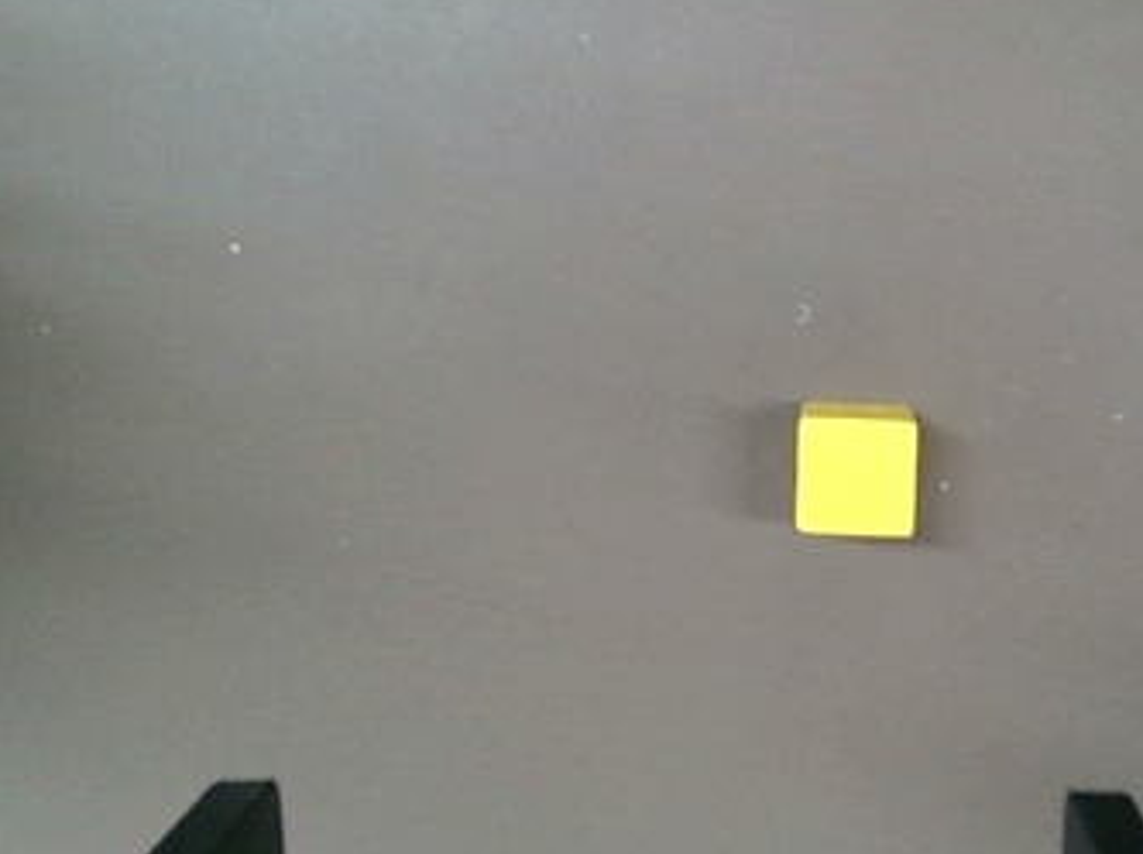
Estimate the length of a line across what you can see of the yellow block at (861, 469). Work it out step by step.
Real span: about 5.0 cm
Endpoints: (796, 467), (913, 472)
Span in the image = sqrt((913 - 796)^2 + (472 - 467)^2) = 117 px
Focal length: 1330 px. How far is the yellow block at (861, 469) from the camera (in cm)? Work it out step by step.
Distance = focal length * real span / span in the image = 1330 * 5.0 / 117 = 56.8 cm
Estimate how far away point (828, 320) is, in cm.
60.8
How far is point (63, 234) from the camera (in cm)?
63.3
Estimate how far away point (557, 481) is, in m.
0.625
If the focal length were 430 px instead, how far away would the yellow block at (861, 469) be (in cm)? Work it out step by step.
Distance = focal length * real span / span in the image = 430 * 5.0 / 117 = 18.4 cm
